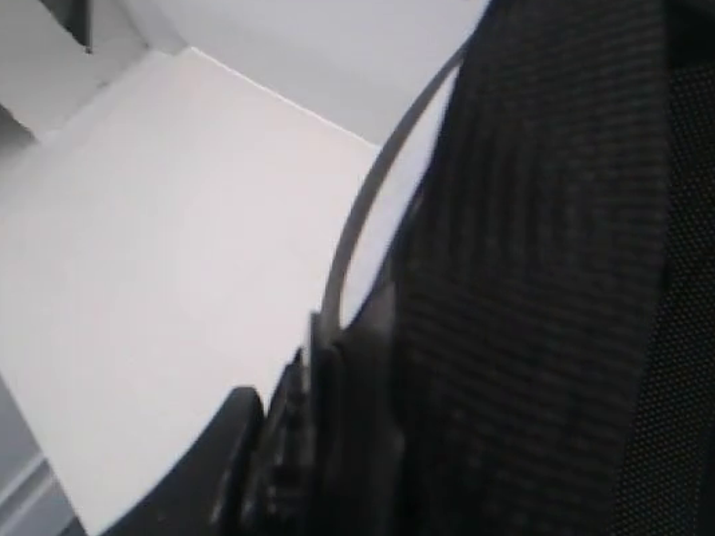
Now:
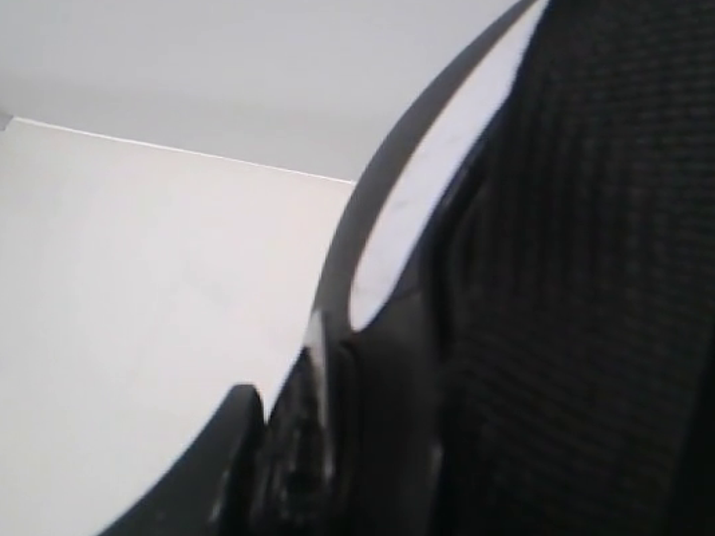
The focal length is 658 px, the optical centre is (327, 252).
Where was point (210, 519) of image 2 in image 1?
on the gripper
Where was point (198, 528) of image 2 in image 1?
on the gripper
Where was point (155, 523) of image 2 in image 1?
on the gripper
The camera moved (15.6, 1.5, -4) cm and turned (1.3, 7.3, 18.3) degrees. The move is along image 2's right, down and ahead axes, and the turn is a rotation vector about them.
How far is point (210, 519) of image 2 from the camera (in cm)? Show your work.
In image 1: it moves with the camera, so can't triangulate
Depth: about 7.4 cm
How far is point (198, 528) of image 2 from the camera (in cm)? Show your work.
In image 1: it moves with the camera, so can't triangulate
Depth: about 7.2 cm
